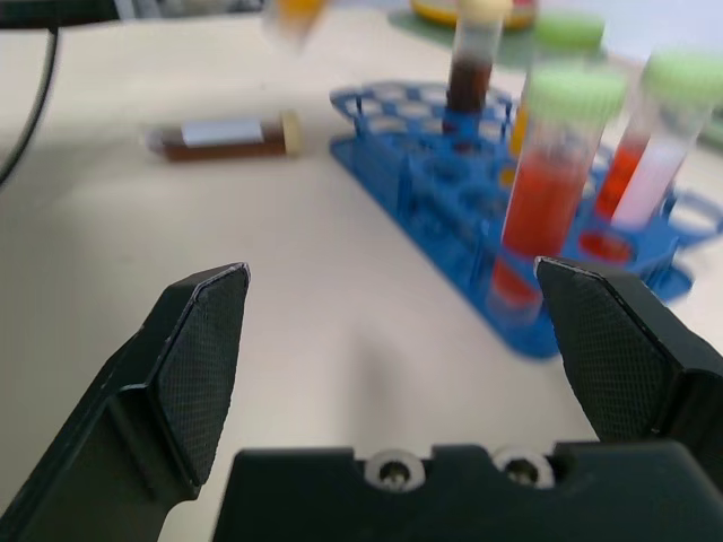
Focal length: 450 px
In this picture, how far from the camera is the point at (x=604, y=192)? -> ~21.8 cm
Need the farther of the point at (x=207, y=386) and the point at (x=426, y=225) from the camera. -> the point at (x=426, y=225)
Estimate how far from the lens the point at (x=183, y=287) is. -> ~7.8 cm
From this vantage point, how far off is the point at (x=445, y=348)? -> ~20.8 cm
